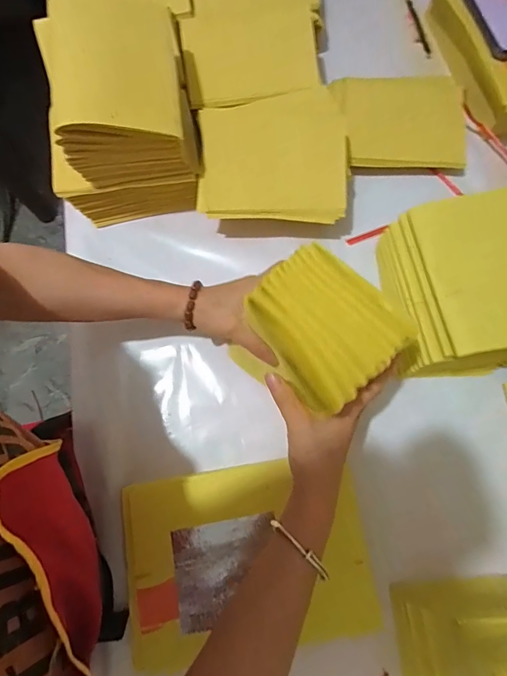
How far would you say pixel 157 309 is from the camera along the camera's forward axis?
389 millimetres

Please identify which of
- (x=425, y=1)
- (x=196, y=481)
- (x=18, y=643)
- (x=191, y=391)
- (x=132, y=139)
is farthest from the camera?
(x=425, y=1)

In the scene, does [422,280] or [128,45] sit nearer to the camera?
[422,280]

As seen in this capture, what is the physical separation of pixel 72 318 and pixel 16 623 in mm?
250

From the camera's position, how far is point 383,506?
1.448 ft

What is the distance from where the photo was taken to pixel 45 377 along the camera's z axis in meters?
1.422

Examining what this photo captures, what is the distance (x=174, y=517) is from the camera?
408mm

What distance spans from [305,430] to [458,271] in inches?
8.33

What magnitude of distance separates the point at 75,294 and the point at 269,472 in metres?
0.262

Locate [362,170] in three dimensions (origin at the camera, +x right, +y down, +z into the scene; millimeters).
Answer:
(145, -225, 513)

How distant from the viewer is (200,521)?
407 millimetres

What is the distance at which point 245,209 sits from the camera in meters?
0.450

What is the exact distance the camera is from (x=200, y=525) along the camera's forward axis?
0.406 meters

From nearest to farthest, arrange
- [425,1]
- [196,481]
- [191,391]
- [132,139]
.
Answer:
1. [132,139]
2. [196,481]
3. [191,391]
4. [425,1]

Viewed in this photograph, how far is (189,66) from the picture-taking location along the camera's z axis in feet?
1.548

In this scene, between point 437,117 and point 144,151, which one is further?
point 437,117

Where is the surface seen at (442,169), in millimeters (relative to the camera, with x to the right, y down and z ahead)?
(250, -224, 508)

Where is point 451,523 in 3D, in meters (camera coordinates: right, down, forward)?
(0.209, 0.194, 0.423)

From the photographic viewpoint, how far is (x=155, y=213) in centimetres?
51.1

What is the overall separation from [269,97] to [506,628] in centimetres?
57.2

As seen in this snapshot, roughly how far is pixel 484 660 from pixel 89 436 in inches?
16.10

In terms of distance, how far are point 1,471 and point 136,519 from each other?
22.0 cm
